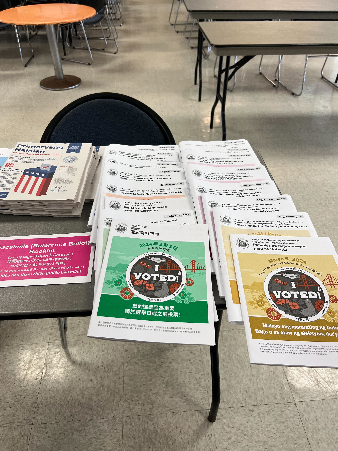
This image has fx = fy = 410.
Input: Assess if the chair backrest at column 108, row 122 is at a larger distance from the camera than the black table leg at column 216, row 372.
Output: Yes
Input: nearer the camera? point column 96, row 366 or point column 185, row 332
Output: point column 185, row 332
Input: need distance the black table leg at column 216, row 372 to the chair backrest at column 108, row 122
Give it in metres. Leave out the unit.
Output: 0.96
